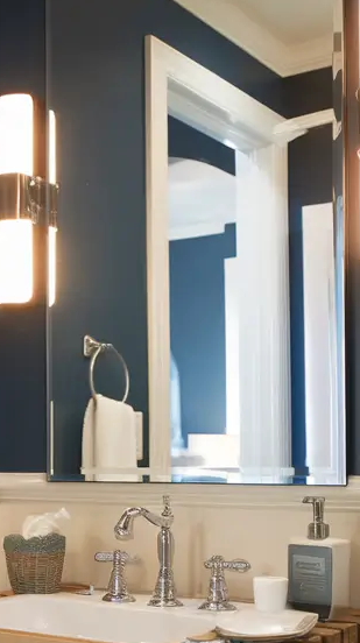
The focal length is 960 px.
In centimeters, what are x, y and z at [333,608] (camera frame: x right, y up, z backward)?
(24, -45, -148)

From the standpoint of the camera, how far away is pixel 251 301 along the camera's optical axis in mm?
1793

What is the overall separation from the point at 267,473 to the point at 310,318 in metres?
0.28

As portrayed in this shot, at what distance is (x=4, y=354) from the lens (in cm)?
211

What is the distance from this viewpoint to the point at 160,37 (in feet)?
6.55

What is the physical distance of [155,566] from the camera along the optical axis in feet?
5.94

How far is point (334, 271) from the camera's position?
1.69 metres

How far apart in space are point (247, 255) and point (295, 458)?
0.39m

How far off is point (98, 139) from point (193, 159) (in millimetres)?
257

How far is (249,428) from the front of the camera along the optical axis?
5.75 ft

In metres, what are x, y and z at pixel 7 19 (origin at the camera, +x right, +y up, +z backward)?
(-0.38, 0.65, -2.21)

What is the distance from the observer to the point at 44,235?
2093mm

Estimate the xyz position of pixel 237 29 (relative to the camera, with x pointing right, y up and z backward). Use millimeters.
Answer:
(98, 518, -1875)

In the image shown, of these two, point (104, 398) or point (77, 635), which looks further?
point (104, 398)

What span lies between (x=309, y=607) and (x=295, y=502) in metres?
0.23

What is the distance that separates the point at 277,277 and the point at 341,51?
38cm

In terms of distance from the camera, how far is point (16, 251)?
206 centimetres

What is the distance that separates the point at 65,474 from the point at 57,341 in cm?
28

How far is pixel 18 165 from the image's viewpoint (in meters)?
2.09
